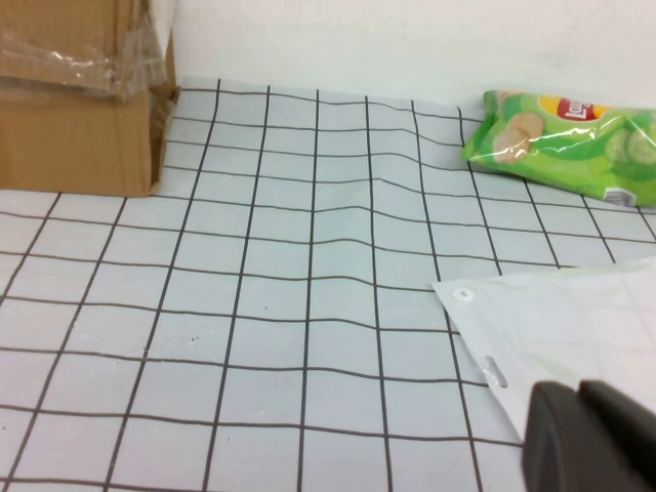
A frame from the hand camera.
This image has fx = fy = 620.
distance camera to the point at (48, 366): 32 centimeters
depth to the point at (401, 470): 32 centimeters
est. distance the point at (226, 388) to the point at (167, 176): 18 centimeters
the point at (599, 222) to the point at (401, 470) straight line: 29 centimeters
deeper of the point at (634, 373) and the point at (167, 176): The point at (167, 176)
closer to camera (the point at (294, 210) vs the point at (226, 388)): The point at (226, 388)
